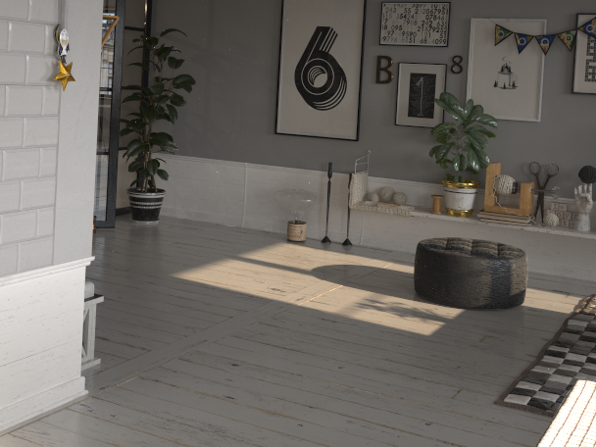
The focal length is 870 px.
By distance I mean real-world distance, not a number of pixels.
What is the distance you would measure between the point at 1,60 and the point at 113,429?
1482mm

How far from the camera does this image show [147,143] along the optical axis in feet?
25.2

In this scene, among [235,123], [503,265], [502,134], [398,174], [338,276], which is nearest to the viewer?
[503,265]

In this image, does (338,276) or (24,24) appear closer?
(24,24)

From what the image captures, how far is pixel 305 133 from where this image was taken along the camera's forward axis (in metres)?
7.64

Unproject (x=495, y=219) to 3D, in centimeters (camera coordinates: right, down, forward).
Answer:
(149, -4, 668)

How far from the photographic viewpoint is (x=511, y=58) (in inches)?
265

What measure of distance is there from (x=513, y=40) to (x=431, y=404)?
3686 millimetres

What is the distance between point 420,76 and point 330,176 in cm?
114

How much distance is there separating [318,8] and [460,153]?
1.77 m

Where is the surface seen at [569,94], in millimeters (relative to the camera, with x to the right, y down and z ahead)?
(2060, -981, 6601)

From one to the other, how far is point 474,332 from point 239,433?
2035 millimetres

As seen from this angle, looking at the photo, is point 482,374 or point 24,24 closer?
point 24,24

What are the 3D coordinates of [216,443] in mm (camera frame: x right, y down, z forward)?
(-312, 824, 3417)

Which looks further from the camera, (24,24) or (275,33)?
(275,33)

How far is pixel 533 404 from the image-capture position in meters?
3.98

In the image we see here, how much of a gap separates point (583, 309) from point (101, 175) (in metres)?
4.03

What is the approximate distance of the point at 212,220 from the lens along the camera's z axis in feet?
26.9

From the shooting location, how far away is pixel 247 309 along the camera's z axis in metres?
5.30

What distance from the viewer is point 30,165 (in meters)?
3.30

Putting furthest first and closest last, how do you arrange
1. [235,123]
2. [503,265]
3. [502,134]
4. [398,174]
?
[235,123]
[398,174]
[502,134]
[503,265]

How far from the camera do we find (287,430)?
3.58 meters

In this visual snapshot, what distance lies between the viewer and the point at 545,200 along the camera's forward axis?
22.2 feet
